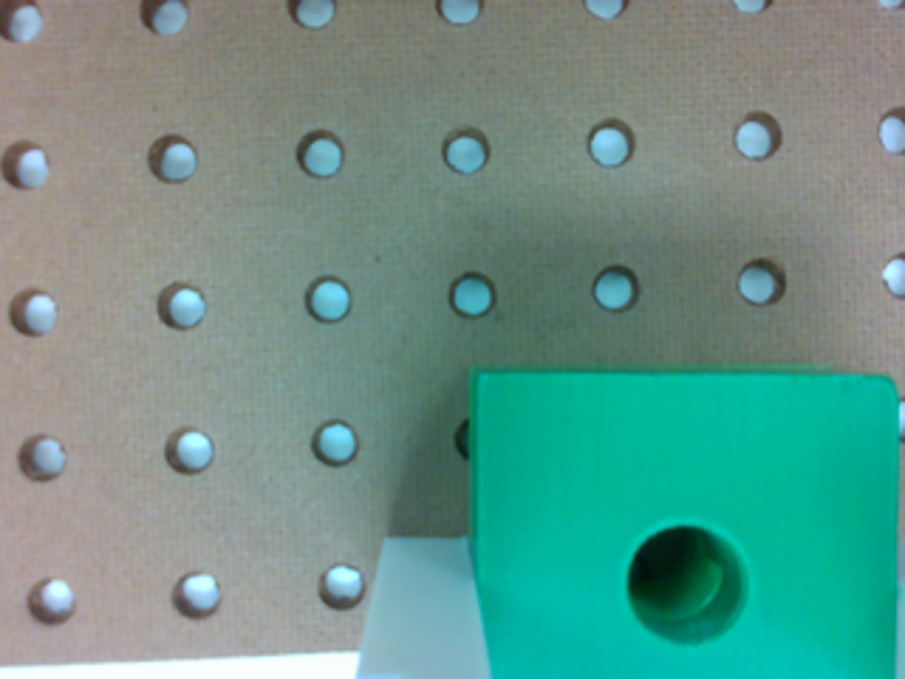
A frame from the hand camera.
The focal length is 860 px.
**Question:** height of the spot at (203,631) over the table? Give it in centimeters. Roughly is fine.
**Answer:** 0 centimetres

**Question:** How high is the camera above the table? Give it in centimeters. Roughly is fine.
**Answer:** 15 centimetres

